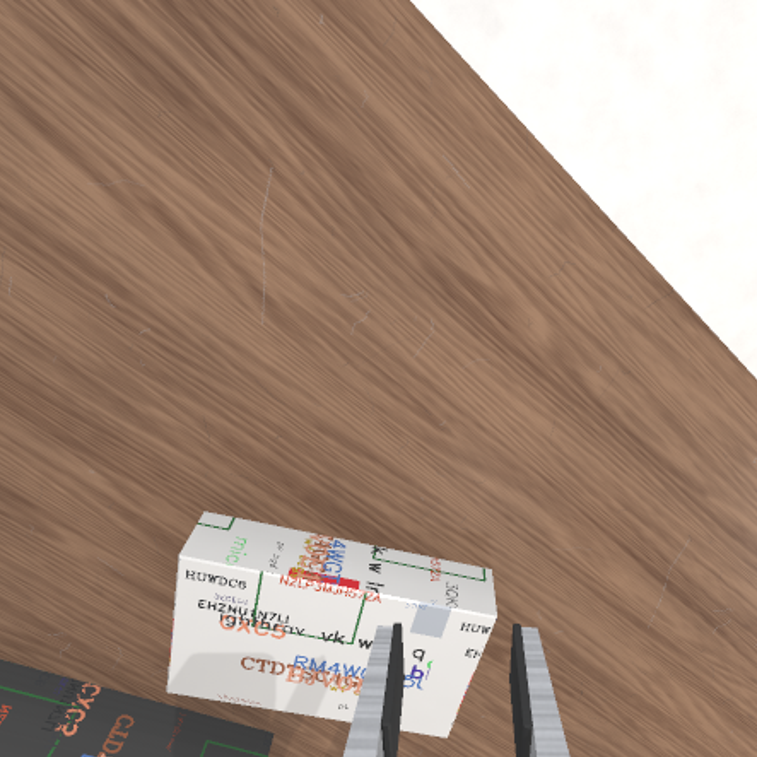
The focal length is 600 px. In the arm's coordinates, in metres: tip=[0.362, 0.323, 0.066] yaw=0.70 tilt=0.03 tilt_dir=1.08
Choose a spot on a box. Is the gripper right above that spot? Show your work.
Box: at (322, 621)
Spot straight below the gripper: (448, 412)
Offset right in the image ≈ -0.052 m
Offset up in the image ≈ -0.079 m
Image right, in the arm's axes = (cos(yaw), sin(yaw)) = (cos(0.70), sin(0.70)) = (0.765, 0.644)
Image up, in the arm's axes = (-sin(yaw), cos(yaw)) = (-0.644, 0.765)
Move = offset right * image right + offset up * image up = -0.052 * (0.765, 0.644) + (-0.079) * (-0.644, 0.765) = (0.011, -0.094) m
Target = tip + move = (0.362, 0.323) + (0.011, -0.094) = (0.373, 0.229) m
Distance to move = sqrt(0.011^2 + (-0.094)^2) = 0.095 m
Lined up (within 0.02 m)? 0.095 >= 0.02, so no
